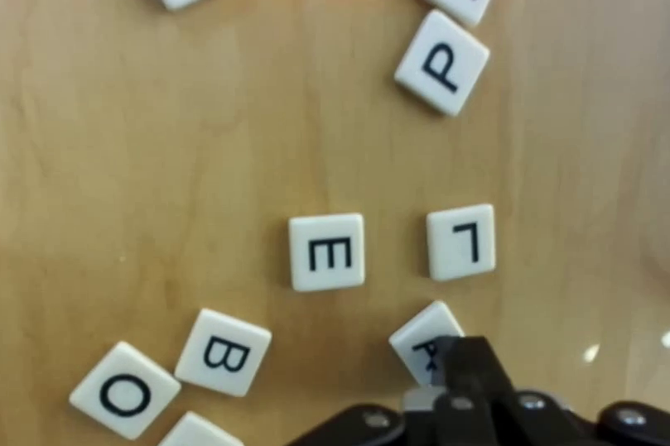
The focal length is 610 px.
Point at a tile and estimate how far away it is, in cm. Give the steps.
Position in the image: (424, 338)
Edge pixels: (405, 365), (458, 323)
Span in the image = √((458 - 405)² + (365 - 323)²) = 68 px
Physical span ≈ 1.9 cm
Distance from the camera = focal length × physical span / span in the image = 610 × 1.9 / 68 = 17.0 cm
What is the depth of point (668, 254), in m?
0.196
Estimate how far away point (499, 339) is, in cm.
18.3
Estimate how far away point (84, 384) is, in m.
0.141
